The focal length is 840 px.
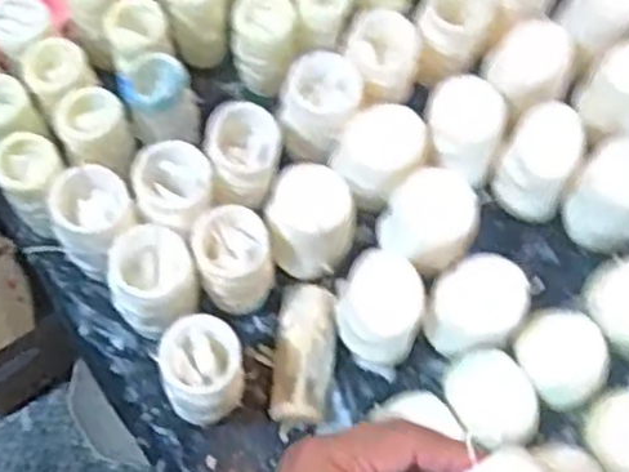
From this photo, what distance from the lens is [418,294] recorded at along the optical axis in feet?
2.199

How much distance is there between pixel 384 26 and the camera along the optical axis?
0.725 meters

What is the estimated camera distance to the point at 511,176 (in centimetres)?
71.8

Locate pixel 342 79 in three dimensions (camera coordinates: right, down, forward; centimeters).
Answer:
(2.3, -13.2, 71.1)

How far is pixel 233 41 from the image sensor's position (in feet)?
2.531

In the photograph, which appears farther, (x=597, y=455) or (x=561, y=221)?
(x=561, y=221)

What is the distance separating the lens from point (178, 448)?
695 millimetres

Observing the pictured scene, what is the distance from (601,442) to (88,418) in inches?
34.26

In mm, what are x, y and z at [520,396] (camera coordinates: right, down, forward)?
(162, 127, 661)

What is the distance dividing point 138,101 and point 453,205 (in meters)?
0.269

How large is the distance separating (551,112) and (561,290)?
0.170 m

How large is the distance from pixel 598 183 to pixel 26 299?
26.87 inches

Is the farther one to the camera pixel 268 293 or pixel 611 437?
pixel 268 293

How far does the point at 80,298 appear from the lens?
73.4 centimetres

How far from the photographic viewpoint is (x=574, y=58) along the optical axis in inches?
28.95

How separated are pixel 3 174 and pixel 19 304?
401 mm

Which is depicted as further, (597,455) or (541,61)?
(541,61)

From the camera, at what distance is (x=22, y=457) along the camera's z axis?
133.8 centimetres

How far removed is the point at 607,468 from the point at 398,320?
19.9cm

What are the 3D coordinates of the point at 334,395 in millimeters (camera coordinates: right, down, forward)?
(17, 133, 706)

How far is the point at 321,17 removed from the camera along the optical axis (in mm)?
753
